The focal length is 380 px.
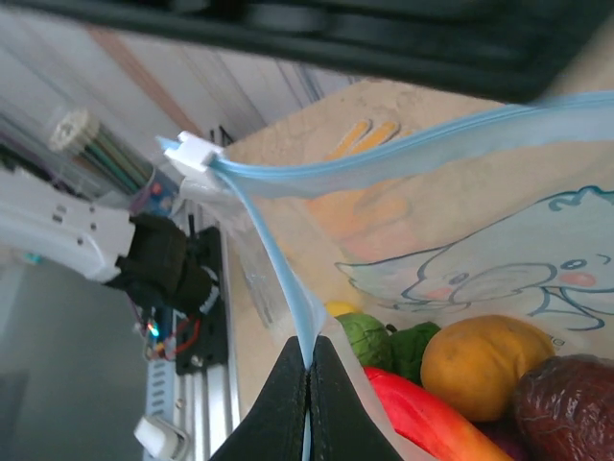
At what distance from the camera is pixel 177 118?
0.649m

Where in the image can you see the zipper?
[384, 152]

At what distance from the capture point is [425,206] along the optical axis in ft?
1.402

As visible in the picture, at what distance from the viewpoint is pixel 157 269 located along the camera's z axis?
0.385 metres

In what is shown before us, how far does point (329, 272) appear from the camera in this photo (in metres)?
0.432

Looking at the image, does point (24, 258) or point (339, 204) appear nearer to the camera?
point (339, 204)

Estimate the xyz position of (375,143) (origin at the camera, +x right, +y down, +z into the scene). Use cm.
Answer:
(9.3, -11.1, 49.8)

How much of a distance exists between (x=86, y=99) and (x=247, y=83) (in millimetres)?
254

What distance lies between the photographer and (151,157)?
2.283 feet

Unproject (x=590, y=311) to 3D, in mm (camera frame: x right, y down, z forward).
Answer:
(226, 66, 296)

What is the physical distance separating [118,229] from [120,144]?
19.2 centimetres

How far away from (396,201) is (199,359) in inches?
11.68

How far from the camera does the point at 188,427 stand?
0.419m

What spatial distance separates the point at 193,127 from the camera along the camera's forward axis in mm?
669

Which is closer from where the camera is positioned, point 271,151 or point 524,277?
point 524,277

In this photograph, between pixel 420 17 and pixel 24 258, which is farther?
pixel 24 258

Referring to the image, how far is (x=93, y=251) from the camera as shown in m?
0.349

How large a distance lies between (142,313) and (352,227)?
1.051ft
